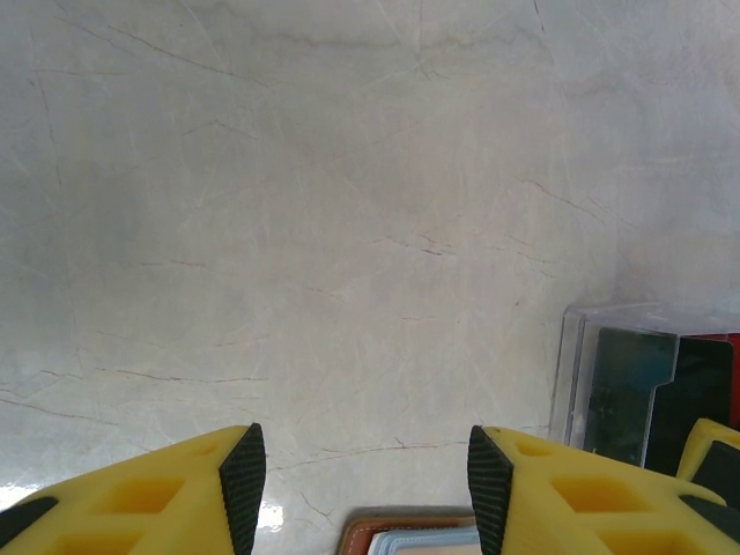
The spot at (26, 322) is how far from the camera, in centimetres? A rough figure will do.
Estimated at 11 centimetres.
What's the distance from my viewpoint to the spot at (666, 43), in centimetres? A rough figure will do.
I'd say 24 centimetres.
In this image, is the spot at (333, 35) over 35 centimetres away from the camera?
no
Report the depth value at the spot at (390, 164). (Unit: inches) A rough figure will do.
I'd say 6 inches.
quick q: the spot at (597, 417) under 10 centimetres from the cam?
no
